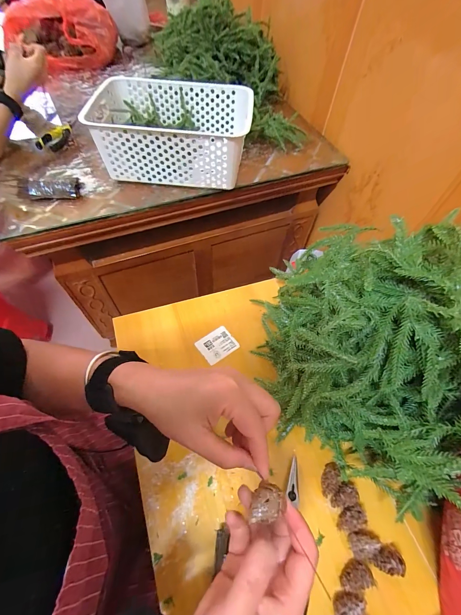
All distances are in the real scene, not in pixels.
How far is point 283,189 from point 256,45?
447mm

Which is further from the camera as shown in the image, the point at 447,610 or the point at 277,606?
the point at 447,610

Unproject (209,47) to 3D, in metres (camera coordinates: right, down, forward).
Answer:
(-0.057, -0.678, 0.787)

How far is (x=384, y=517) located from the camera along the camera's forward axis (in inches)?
12.03

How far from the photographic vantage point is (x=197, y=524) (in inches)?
11.56

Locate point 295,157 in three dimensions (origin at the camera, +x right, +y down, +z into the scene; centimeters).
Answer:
(15.9, -36.4, 71.1)

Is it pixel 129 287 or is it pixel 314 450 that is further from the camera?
pixel 129 287

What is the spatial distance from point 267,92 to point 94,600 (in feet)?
3.632

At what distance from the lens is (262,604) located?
157 millimetres

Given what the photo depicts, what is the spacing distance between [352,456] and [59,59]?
1.387 meters

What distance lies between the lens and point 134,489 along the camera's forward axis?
359mm

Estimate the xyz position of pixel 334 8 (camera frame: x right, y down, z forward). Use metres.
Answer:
(0.240, -0.686, 0.706)

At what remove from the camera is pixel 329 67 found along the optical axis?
77.5cm

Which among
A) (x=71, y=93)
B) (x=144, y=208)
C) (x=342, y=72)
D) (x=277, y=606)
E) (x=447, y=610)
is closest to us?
(x=277, y=606)

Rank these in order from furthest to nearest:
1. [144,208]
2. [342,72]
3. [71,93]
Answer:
[71,93], [342,72], [144,208]

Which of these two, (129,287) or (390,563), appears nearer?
(390,563)

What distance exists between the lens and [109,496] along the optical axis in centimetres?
34.5

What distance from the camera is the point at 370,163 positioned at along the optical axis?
2.360ft

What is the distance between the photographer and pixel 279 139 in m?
0.734

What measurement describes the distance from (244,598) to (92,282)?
703 millimetres

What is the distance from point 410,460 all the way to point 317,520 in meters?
0.148

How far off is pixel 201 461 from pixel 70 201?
1.861 feet

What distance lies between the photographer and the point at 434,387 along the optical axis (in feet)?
0.822
